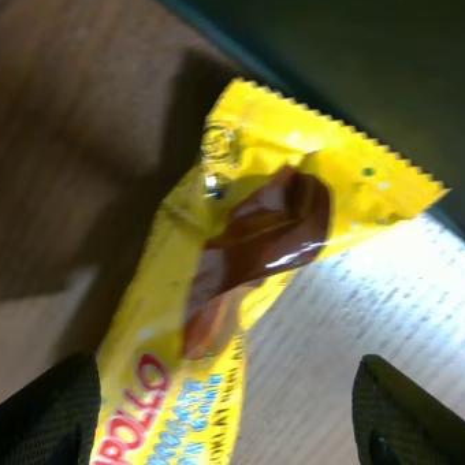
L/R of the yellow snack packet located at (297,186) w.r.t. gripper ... right
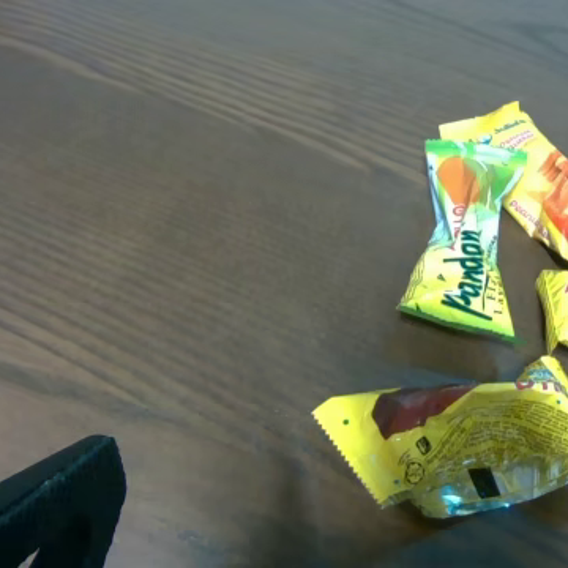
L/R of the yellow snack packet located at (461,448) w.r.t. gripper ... right
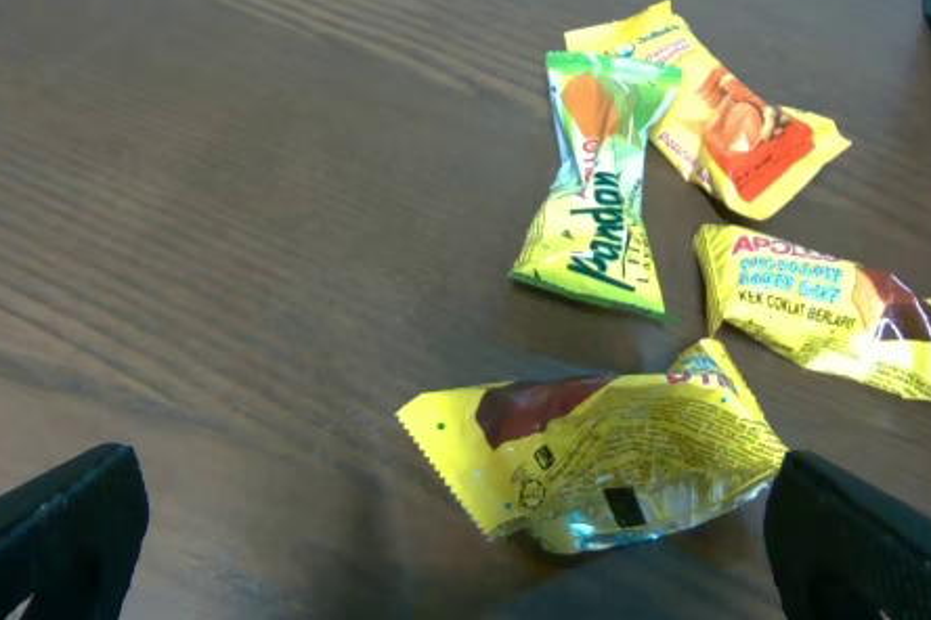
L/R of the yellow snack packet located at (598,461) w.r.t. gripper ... right
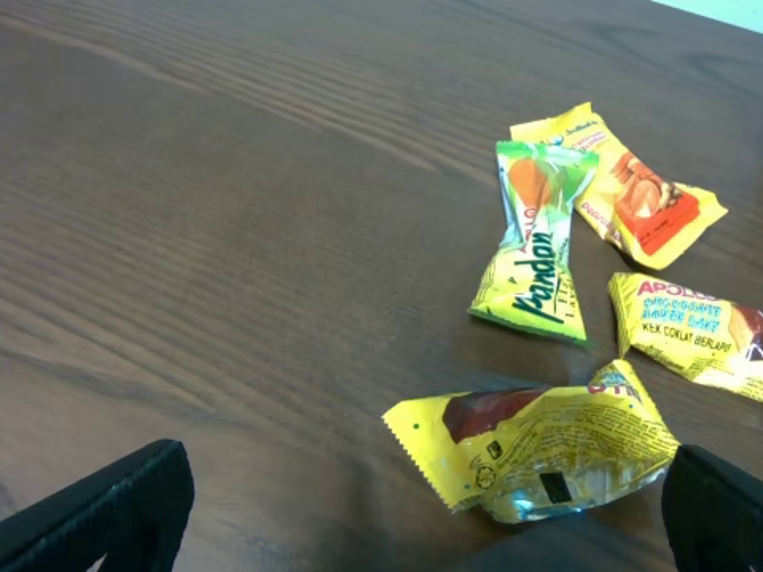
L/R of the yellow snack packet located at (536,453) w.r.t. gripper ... right
